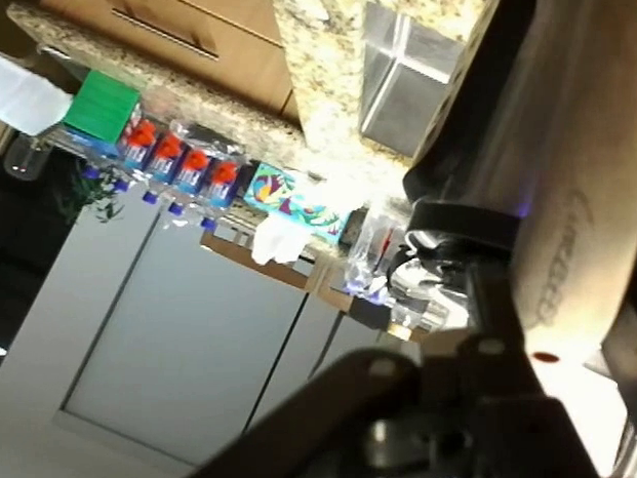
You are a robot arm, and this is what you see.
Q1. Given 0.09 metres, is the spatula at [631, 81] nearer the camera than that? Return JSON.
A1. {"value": false}

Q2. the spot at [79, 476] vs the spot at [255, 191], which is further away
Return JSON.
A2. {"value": "spot at [79, 476]"}

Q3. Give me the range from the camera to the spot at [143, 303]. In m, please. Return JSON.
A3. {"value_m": 5.29}

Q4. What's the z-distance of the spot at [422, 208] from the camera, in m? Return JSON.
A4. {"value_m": 0.37}

